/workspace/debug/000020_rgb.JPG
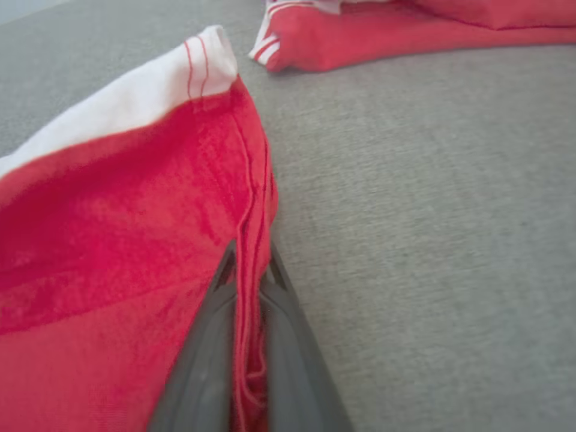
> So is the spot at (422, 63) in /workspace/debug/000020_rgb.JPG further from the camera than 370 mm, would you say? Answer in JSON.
{"result": false}
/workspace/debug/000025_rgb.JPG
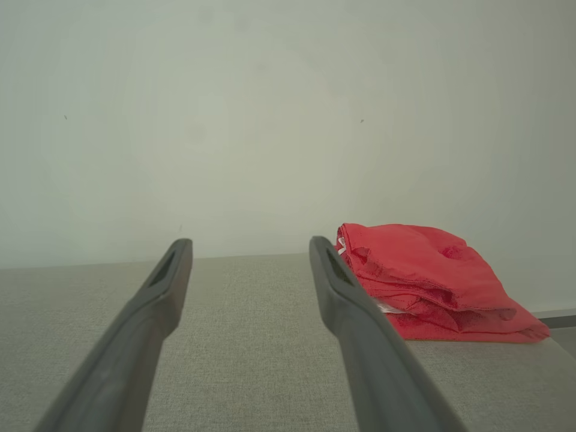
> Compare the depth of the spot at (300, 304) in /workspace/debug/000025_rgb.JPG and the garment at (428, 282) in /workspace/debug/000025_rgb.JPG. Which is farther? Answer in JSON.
{"result": "spot at (300, 304) in /workspace/debug/000025_rgb.JPG"}
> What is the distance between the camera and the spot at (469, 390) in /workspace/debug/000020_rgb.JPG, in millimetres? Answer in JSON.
{"result_mm": 92}
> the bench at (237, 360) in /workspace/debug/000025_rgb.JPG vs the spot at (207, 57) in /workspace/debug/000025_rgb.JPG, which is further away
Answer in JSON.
{"result": "spot at (207, 57) in /workspace/debug/000025_rgb.JPG"}
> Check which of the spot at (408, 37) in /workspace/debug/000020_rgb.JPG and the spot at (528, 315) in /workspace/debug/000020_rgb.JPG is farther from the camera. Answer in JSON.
{"result": "spot at (408, 37) in /workspace/debug/000020_rgb.JPG"}
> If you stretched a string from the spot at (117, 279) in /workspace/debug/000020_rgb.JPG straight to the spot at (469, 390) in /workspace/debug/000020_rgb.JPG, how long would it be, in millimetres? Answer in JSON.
{"result_mm": 129}
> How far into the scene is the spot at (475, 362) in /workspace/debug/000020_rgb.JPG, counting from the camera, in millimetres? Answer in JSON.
{"result_mm": 96}
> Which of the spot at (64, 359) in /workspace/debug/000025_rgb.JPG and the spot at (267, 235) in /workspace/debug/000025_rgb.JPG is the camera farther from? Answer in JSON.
{"result": "spot at (267, 235) in /workspace/debug/000025_rgb.JPG"}
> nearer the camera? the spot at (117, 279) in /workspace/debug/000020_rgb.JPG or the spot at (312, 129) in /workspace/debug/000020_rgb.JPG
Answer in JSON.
{"result": "spot at (117, 279) in /workspace/debug/000020_rgb.JPG"}
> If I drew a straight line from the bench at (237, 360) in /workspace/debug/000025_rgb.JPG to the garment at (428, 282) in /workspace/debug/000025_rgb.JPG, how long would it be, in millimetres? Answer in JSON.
{"result_mm": 203}
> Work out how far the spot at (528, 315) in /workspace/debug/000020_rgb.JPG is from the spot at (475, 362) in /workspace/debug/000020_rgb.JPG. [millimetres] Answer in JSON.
{"result_mm": 26}
